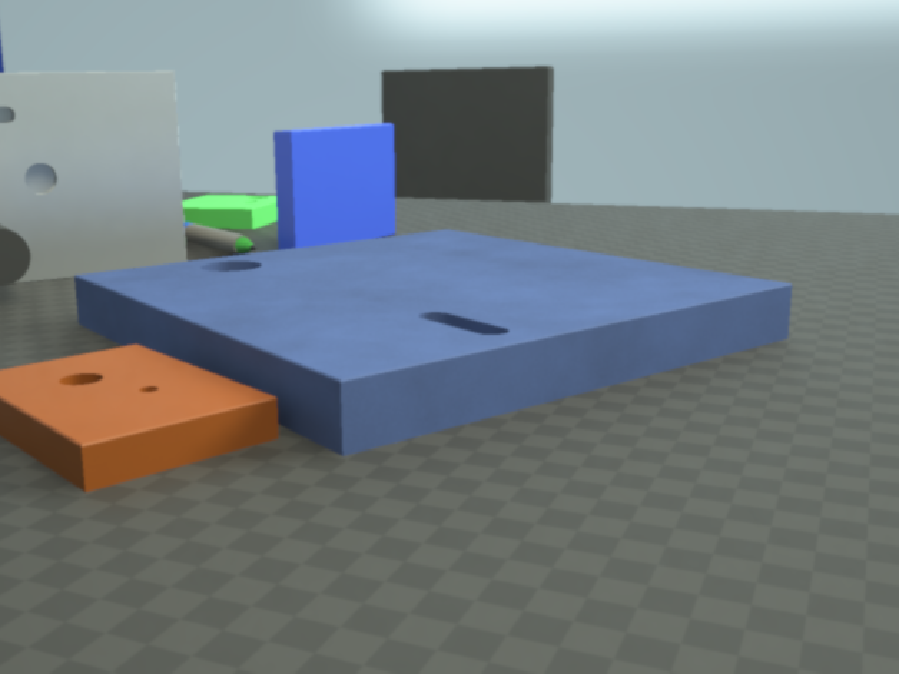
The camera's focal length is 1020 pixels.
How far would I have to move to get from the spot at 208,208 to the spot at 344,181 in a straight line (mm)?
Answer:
150
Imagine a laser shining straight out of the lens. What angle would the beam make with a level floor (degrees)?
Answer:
14
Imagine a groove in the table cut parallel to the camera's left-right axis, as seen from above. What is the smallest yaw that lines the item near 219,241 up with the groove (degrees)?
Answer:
51
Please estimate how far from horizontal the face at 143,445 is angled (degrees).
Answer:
90
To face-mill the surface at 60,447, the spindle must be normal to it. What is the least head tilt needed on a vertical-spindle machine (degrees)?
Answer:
90
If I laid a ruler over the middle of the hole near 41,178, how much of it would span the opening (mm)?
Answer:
17
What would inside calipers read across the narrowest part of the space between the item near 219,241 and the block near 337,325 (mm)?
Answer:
106
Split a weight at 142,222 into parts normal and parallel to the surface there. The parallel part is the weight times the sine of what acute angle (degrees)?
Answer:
90
